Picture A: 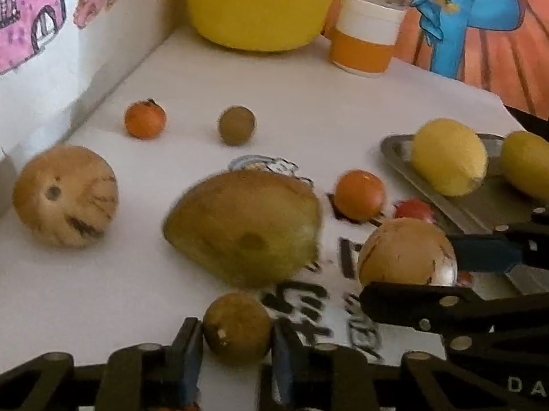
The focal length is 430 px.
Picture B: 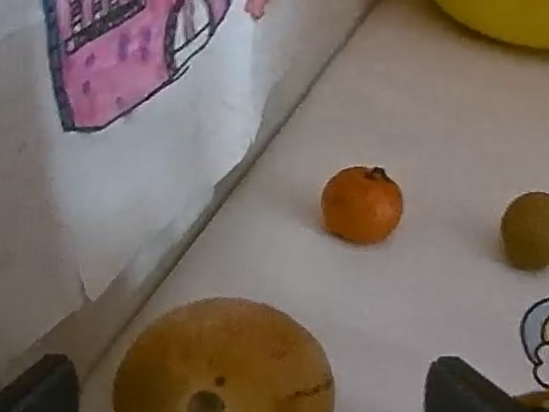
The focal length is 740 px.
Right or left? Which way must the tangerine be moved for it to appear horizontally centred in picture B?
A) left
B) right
A
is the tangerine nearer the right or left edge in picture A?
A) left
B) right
A
